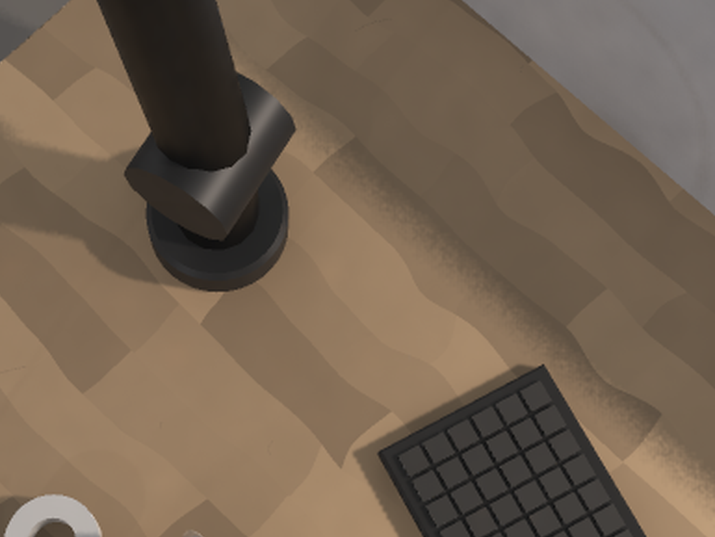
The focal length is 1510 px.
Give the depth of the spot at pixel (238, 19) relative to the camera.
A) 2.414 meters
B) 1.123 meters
B
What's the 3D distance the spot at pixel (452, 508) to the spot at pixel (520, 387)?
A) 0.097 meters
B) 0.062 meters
A
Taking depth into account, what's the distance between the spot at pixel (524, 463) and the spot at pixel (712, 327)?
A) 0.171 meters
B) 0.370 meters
A
